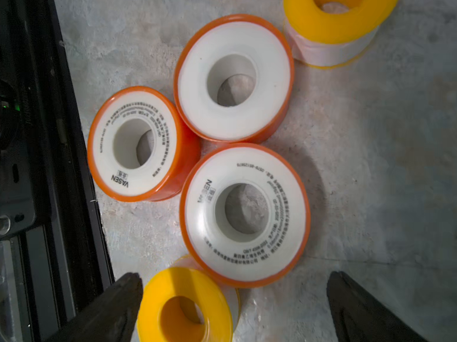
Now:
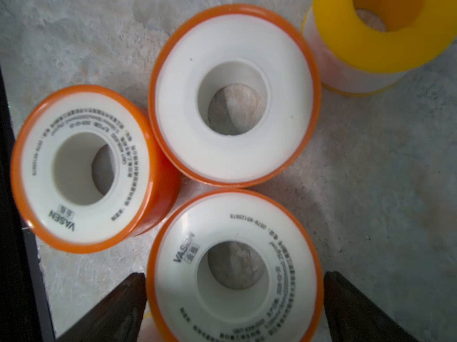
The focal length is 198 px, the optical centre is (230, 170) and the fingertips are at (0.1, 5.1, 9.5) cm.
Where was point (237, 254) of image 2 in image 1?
[247, 204]
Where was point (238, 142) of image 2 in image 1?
[237, 110]
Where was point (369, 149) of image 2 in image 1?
[347, 108]
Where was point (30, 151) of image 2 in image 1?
[98, 136]
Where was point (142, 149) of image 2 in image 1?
[171, 124]
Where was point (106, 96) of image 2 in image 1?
[146, 92]
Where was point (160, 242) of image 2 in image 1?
[187, 190]
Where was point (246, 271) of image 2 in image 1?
[255, 217]
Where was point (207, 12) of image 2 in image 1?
[210, 24]
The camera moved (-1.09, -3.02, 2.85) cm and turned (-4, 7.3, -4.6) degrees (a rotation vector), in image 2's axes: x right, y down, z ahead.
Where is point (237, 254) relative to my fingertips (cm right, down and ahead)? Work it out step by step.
In image 1: (247, 204)
Lens distortion: small
With the camera's turn undone = (247, 204) rotated by (4, -7.3, 4.6) degrees = (220, 190)
Parallax in y = 190 - 254 = -64 px
Pixels from centre = 190 - 170 = 20 px
Depth = (focal length × move down - pixels from centre × move ahead) / parallax = (198 × (-3.02) - 20 × 2.85) / (-64) = (-597.96 - 57) / (-64) = -654.96 / (-64) = 10.2 cm
Right of the camera ≈ 0.3 cm
Down from the camera ≈ 4.0 cm
From the fingertips = (right, down, depth) - fingertips = (0.3, 4.0, 10.2) - (0.1, 5.1, 9.5) = (0.2, -1.1, 0.7) cm
If I closed now, would that point be between the fingertips? maybe
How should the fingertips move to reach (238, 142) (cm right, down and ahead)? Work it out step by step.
In image 1: (237, 110)
Lens distortion: small
With the camera's turn undone = (237, 110) rotated by (4, -7.3, 4.6) degrees = (217, 94)
Parallax in y = 94 - 142 = -48 px
Pixels from centre = 94 - 170 = -76 px
Depth = (focal length × move down - pixels from centre × move ahead) / parallax = (198 × (-3.02) - (-76) × 2.85) / (-48) = (-597.96 - (-216.6)) / (-48) = -381.36 / (-48) = 7.9 cm
Right of the camera = (x - centre x) × depth / focal length = (238 - 230) × 7.9 / 198 = 0.3 cm
Down from the camera = (y - centre y) × depth / focal length = (142 - 170) × 7.9 / 198 = -1.1 cm
From the fingertips = (right, down, depth) - fingertips = (0.3, -1.1, 7.9) - (0.1, 5.1, 9.5) = (0.2, -6.2, -1.6) cm
If I closed now, would that point be between the fingertips? no
